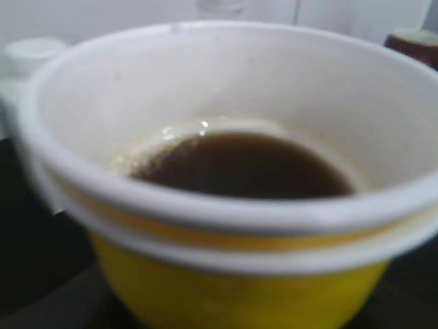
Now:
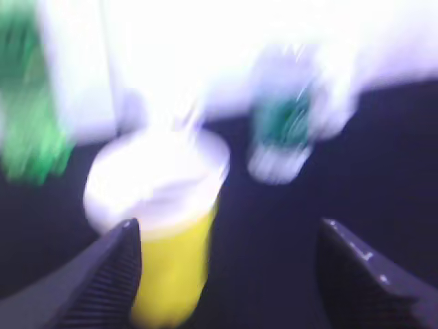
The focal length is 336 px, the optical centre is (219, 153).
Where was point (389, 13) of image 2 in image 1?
out of view
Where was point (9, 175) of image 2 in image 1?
out of view
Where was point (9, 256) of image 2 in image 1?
out of view
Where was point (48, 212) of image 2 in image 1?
out of view
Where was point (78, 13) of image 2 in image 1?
out of view
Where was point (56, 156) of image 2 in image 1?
out of view
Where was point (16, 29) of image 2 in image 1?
out of view
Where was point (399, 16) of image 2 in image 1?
out of view
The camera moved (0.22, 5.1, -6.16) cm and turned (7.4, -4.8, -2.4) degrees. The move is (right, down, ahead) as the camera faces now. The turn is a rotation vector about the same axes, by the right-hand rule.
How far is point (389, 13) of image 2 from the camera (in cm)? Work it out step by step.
In image 1: out of view, so can't triangulate
Depth by eye ~ 53.5 cm
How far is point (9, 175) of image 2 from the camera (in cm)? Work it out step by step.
In image 1: out of view, so can't triangulate
Depth by eye ~ 34.0 cm
